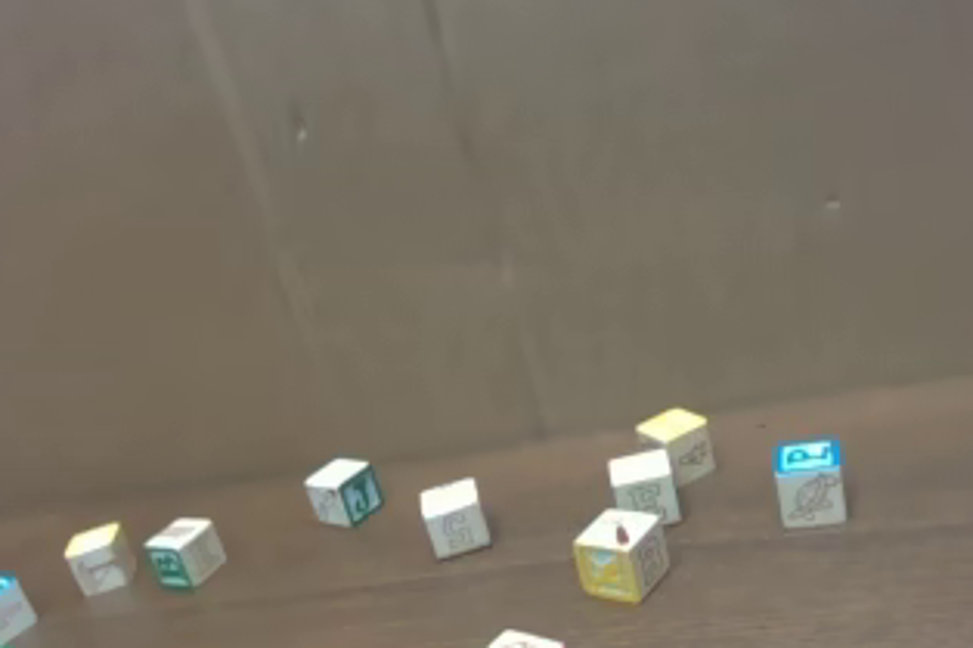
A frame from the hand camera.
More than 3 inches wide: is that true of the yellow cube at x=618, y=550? No
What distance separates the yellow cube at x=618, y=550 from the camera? 17.7 inches
